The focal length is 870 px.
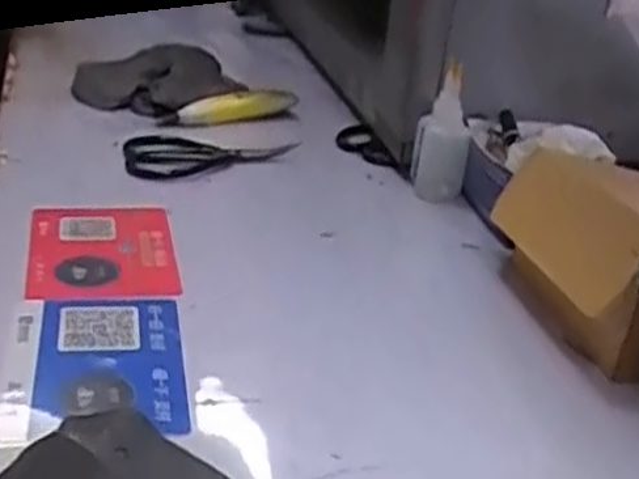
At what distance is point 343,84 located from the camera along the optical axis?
1112 mm

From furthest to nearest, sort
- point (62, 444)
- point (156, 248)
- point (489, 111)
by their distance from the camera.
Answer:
point (489, 111) > point (156, 248) > point (62, 444)

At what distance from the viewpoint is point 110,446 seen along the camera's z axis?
1.543 feet

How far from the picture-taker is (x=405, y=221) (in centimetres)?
86.0

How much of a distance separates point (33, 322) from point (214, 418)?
0.173m

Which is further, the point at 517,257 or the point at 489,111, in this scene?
the point at 489,111

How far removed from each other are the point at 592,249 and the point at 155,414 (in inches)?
13.33

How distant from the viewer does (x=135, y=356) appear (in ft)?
1.943

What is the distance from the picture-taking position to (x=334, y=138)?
3.027ft

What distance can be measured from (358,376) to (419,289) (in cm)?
10.8

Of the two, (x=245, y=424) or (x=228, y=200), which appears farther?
(x=228, y=200)

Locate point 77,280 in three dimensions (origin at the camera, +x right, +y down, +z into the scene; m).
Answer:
(-0.191, 0.033, 0.675)

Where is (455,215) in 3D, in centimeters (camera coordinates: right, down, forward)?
(13.3, -2.4, 86.0)

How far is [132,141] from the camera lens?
0.888 meters

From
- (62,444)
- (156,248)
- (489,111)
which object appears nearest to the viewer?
(62,444)

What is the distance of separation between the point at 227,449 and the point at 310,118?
508 millimetres

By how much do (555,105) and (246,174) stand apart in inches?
12.53

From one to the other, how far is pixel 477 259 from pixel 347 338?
6.09 inches

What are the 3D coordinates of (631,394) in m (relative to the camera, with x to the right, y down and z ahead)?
(0.213, 0.106, 0.602)

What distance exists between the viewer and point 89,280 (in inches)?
26.48

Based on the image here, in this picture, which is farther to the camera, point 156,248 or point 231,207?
point 231,207

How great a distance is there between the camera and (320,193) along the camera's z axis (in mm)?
878

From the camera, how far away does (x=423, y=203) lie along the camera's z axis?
86.5 centimetres
